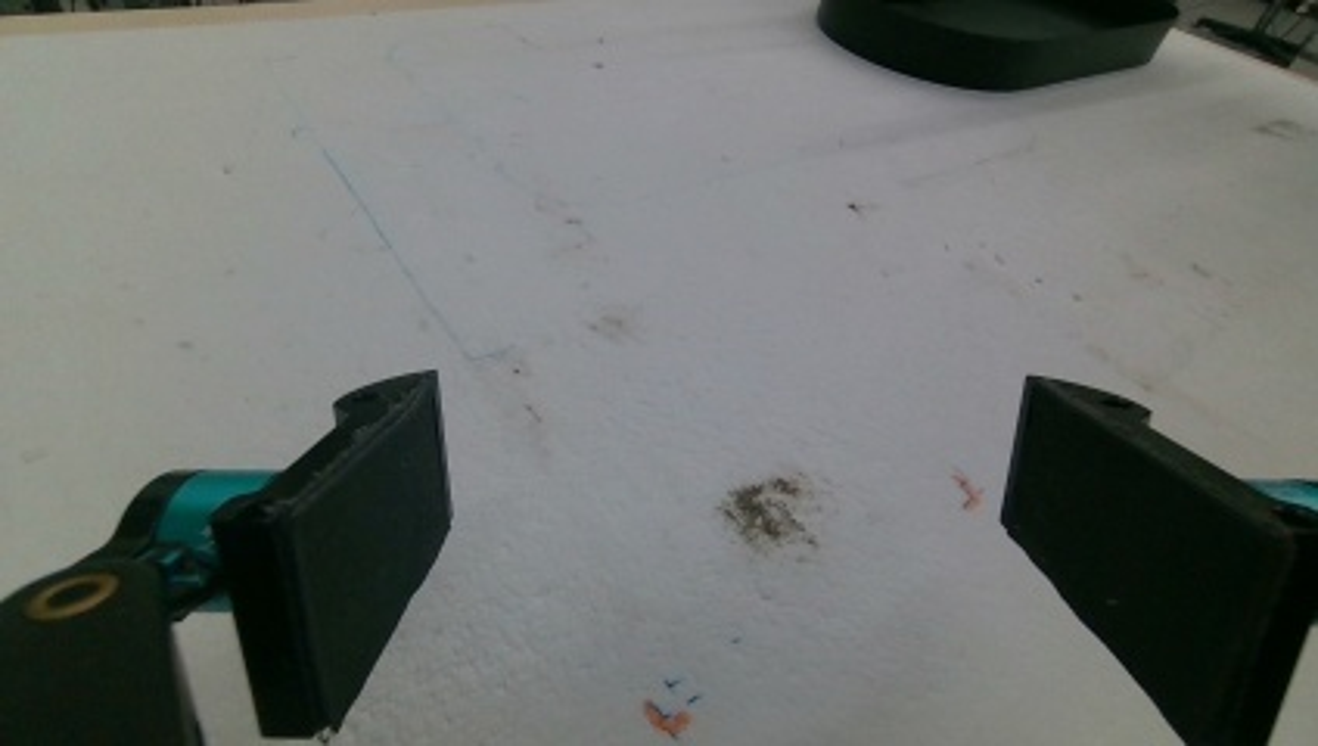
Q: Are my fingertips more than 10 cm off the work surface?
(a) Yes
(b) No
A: b
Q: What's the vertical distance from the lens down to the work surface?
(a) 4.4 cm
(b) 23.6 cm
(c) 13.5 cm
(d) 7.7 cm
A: c
